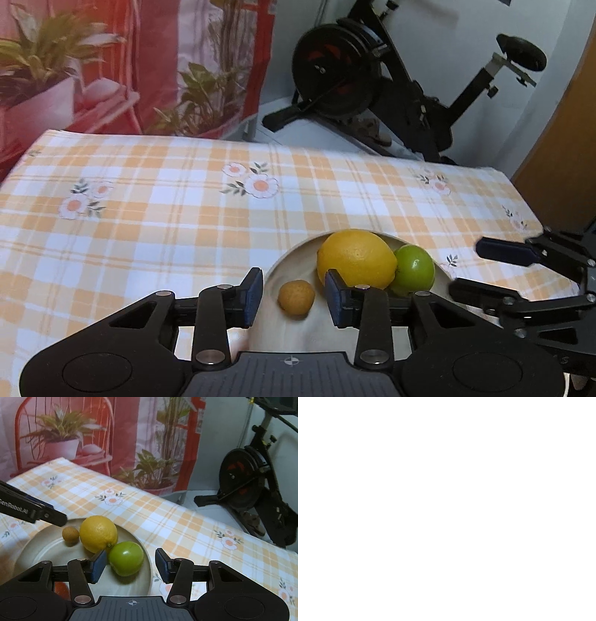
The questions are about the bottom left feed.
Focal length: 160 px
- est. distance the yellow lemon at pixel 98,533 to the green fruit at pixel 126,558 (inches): 2.0
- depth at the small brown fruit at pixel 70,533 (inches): 9.7
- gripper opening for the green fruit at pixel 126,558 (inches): 1.9
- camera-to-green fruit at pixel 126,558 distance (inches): 7.8
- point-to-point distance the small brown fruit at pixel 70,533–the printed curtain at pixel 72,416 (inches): 19.8
